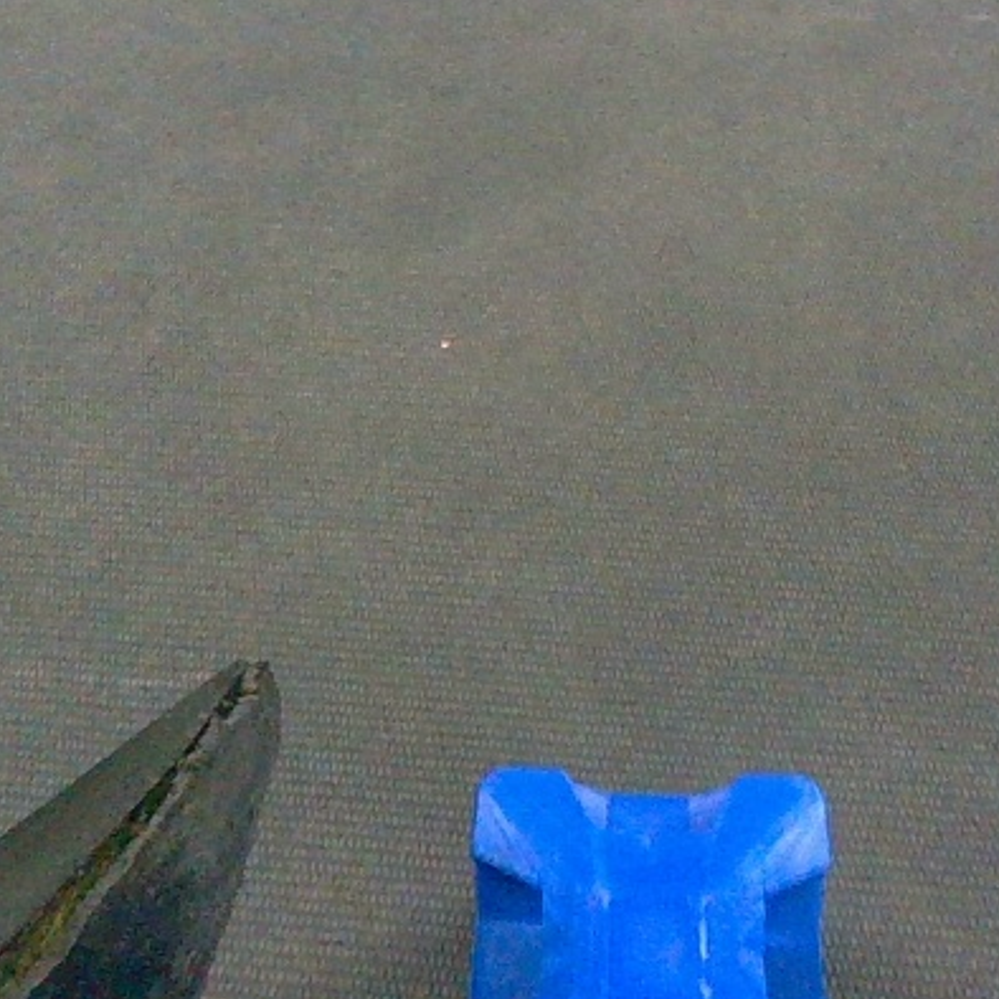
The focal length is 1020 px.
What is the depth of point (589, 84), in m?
0.35
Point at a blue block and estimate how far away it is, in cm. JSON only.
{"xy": [637, 916], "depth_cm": 11.3}
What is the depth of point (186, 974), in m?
0.09
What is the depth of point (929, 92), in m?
0.34
